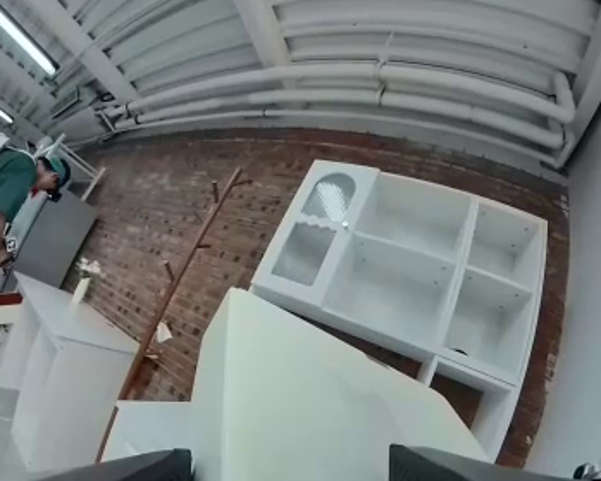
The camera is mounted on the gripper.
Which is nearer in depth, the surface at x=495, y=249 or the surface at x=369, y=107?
The surface at x=495, y=249.
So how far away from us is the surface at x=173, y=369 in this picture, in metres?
About 1.227 m.
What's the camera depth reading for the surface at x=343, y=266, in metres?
About 0.997 m.
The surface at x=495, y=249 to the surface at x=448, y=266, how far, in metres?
About 0.415 m.
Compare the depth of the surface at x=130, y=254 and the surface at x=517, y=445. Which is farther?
The surface at x=130, y=254.
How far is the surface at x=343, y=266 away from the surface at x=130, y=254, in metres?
About 1.704 m.
